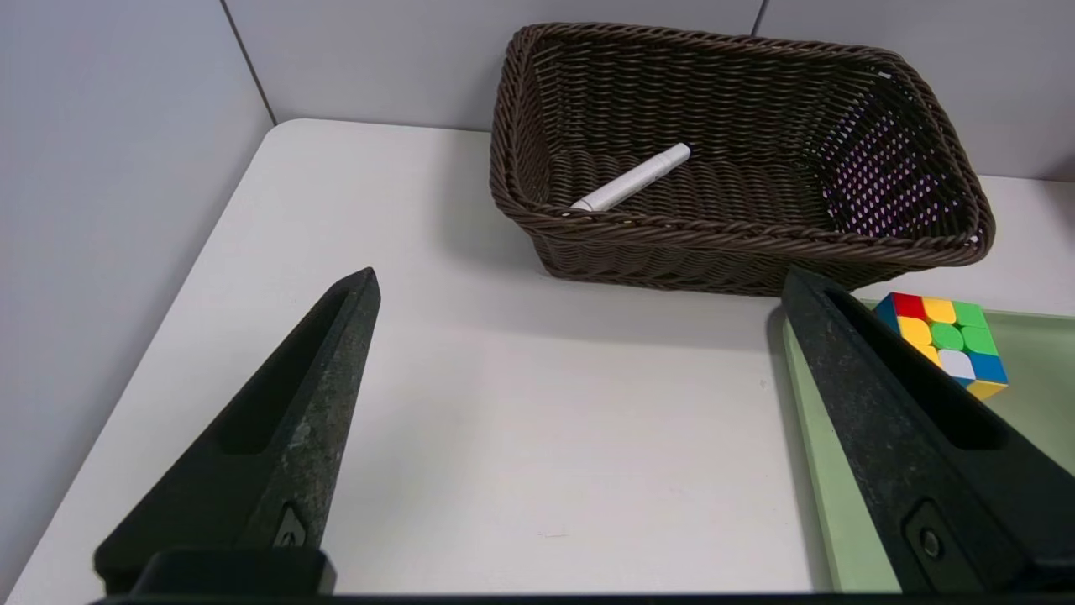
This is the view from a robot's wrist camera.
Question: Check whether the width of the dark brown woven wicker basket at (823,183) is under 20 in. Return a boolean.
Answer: True

